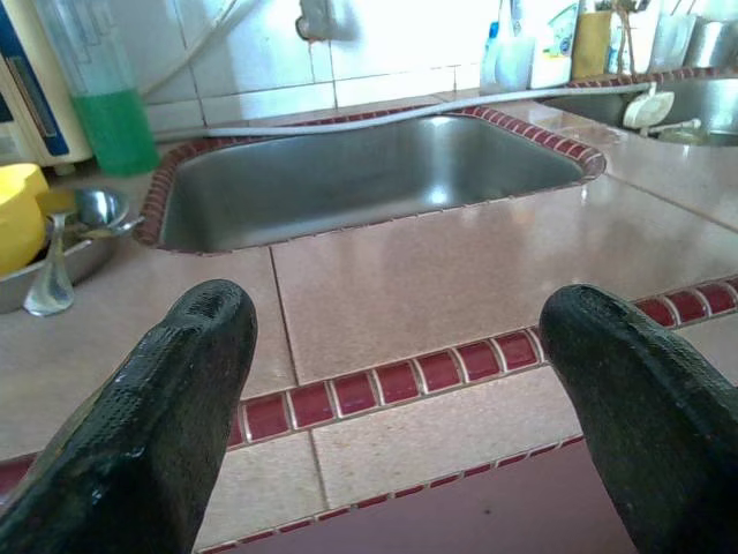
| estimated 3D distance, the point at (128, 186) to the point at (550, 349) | 46 cm |
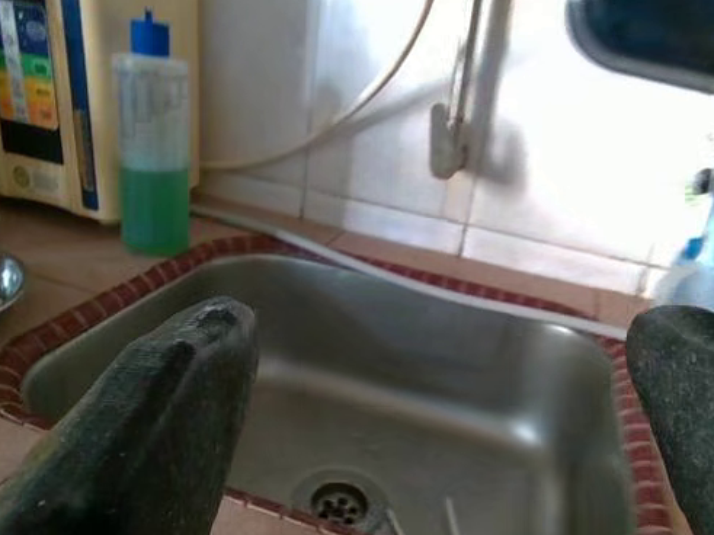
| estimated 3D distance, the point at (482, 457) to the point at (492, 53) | 39 cm |
